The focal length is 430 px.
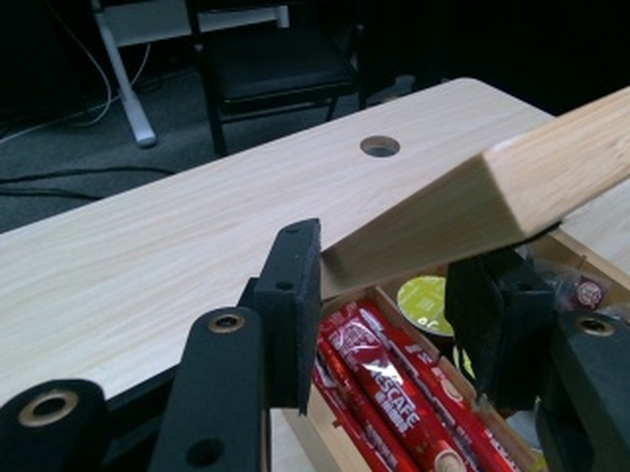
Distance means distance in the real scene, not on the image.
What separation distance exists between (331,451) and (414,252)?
161 millimetres

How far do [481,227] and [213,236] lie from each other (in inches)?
14.99

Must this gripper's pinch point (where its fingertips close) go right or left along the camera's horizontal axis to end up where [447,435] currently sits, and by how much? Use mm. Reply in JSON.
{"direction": "right", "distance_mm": 45}

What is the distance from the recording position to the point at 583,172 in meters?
0.058

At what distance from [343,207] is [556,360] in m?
0.383

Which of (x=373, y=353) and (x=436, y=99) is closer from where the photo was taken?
(x=373, y=353)

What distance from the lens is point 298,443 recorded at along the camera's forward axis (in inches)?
10.93

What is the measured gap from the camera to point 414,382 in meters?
0.225

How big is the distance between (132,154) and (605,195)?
5.315 feet

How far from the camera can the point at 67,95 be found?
64.35 inches

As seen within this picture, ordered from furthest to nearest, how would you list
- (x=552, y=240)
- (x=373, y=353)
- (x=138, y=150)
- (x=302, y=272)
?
(x=138, y=150) > (x=552, y=240) > (x=373, y=353) > (x=302, y=272)

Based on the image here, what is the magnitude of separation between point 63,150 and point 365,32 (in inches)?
48.86

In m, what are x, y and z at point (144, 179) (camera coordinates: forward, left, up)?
(1.561, 0.597, 0.198)

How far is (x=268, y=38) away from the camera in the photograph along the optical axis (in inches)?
53.52

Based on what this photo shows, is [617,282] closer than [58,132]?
Yes

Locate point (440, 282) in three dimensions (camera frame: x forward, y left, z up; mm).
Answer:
(278, -83, -31)

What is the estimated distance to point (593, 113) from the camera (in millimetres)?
61

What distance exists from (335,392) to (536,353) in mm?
176

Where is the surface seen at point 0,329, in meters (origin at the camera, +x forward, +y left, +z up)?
(0.356, 0.246, -0.074)

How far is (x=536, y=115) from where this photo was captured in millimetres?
575

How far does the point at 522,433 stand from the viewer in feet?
0.728

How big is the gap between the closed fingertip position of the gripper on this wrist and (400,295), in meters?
0.162

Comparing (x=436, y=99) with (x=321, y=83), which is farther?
(x=321, y=83)

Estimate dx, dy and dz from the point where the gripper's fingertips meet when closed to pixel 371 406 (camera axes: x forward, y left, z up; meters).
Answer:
(0.111, -0.011, -0.082)

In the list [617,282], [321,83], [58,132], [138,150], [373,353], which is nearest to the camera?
[373,353]

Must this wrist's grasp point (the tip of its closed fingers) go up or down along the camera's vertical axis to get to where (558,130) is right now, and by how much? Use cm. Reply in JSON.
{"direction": "up", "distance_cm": 2.3}

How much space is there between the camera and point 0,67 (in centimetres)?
156.9
